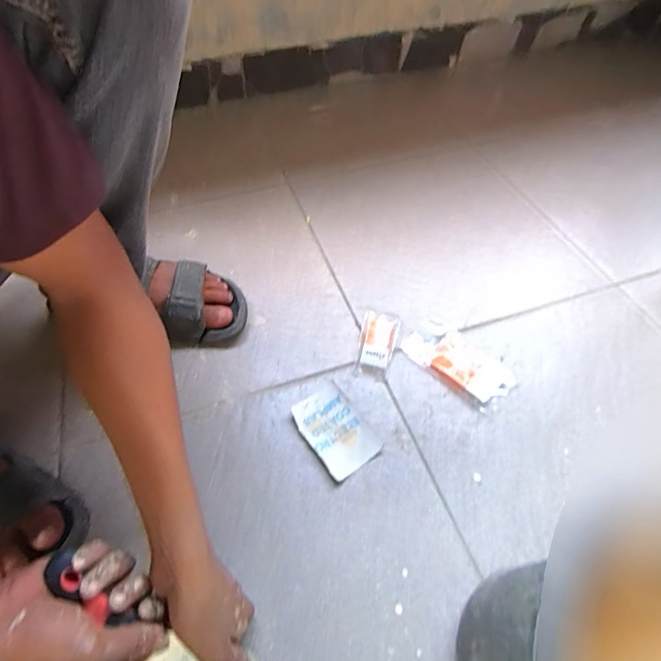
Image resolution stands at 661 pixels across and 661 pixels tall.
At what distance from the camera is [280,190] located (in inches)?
28.12

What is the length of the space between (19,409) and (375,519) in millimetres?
458

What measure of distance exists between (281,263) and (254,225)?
11.6cm

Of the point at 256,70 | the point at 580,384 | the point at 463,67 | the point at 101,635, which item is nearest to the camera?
the point at 101,635

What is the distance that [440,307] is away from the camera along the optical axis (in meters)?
0.579

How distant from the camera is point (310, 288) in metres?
0.586

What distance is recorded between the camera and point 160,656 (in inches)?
12.40

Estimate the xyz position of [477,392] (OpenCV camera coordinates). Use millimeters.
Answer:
(177, 74, 492)

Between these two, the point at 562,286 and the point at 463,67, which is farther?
the point at 463,67

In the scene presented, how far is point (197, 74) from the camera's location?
818 millimetres

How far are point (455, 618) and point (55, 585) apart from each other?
1.123ft

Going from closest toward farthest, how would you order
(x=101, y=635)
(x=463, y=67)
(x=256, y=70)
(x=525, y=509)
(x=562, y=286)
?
(x=101, y=635), (x=525, y=509), (x=562, y=286), (x=256, y=70), (x=463, y=67)

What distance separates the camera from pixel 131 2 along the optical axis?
18.9 centimetres

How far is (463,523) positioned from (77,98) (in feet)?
1.613

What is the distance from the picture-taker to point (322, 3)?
0.808 meters

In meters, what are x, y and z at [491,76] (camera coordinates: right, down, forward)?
(0.416, -0.664, 1.007)

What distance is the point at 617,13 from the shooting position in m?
1.038

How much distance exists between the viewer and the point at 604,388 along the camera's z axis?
0.519 meters

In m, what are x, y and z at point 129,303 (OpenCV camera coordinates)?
(-0.160, -0.022, 0.294)

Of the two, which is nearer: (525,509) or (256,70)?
(525,509)

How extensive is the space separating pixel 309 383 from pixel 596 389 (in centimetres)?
36.2

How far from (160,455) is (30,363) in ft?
1.123

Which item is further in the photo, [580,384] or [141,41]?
[580,384]
